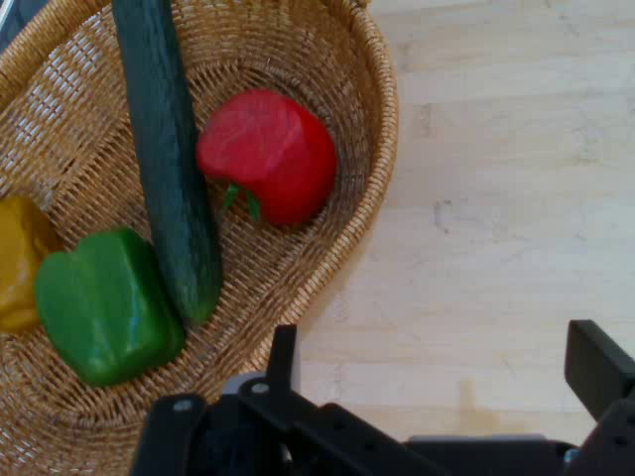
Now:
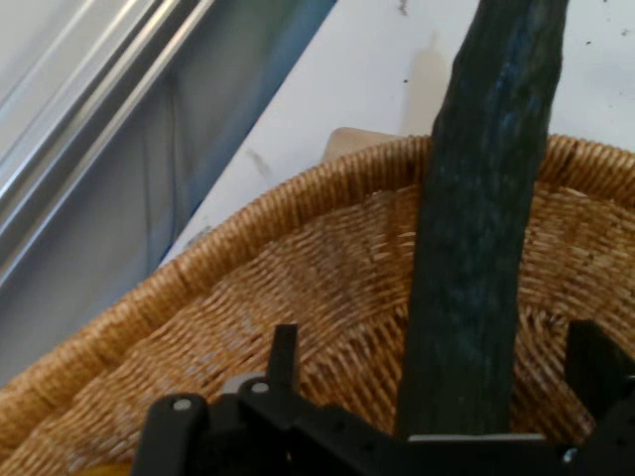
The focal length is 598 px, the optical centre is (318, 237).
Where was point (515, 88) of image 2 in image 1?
out of view
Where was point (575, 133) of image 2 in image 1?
out of view
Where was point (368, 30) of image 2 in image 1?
out of view
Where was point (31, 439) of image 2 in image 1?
out of view
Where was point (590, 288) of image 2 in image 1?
[253, 35]
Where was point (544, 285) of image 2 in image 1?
[231, 43]
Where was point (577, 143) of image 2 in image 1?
out of view
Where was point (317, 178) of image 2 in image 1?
out of view
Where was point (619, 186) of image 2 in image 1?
out of view
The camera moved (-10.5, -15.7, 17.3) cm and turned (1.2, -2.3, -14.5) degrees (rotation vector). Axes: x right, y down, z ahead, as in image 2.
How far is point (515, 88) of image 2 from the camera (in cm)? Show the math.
Same point in image 1: out of view, so can't triangulate
Depth by eye ~ 18.2 cm
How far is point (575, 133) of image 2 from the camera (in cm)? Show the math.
Same point in image 1: out of view, so can't triangulate
Depth by eye ~ 31.8 cm
